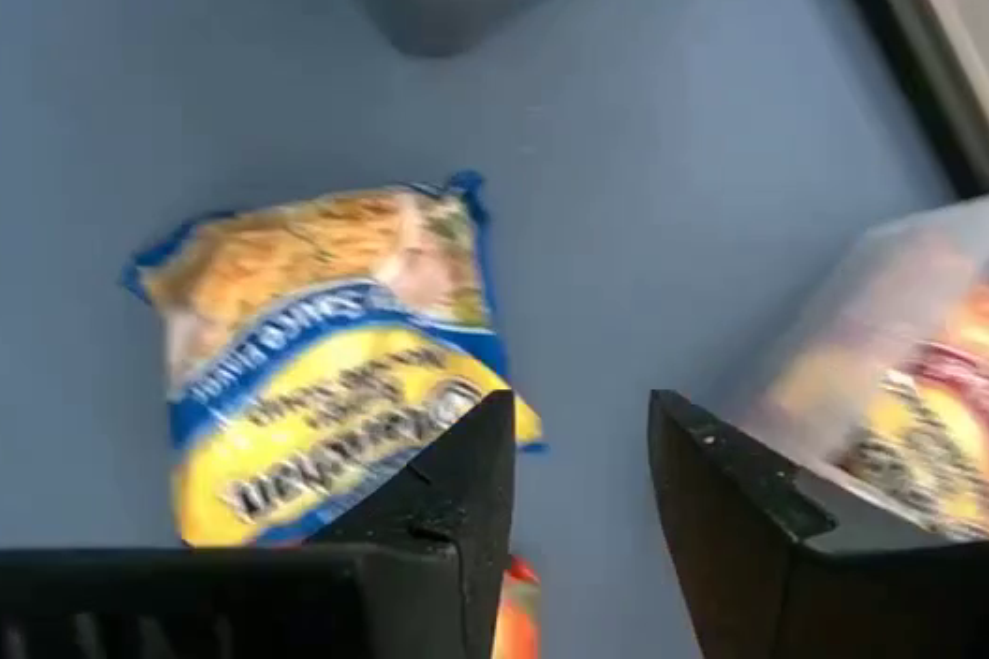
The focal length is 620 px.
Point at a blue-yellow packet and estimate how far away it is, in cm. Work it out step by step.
Pixel: (319, 294)
Edge pixels: (168, 393), (495, 335)
Span in the image = √((495 − 168)² + (393 − 335)²) = 332 px
True span ≈ 10.6 cm
Distance = focal length × true span ÷ span in the image = 620 × 10.6 ÷ 332 = 19.8 cm
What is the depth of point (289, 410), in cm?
20.0
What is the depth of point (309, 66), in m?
0.226
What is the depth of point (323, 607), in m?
0.037
